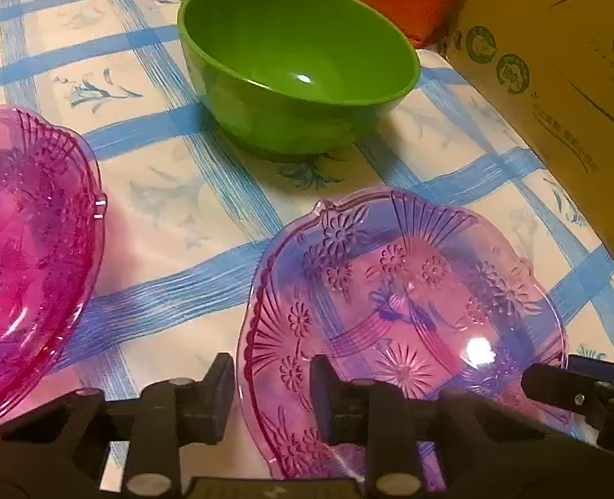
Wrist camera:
Query: For the log: distance between the checked tablecloth seen at column 149, row 217 and the pink plate seen at column 406, row 309? (Unit: meters) Just the number.
Result: 0.150
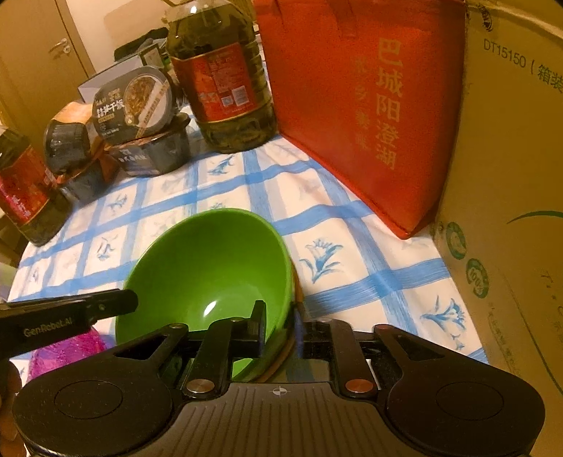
Query: For the log: distance between pixel column 133, row 66 and pixel column 193, row 91? (Unit: meters) Just the number.
Result: 0.491
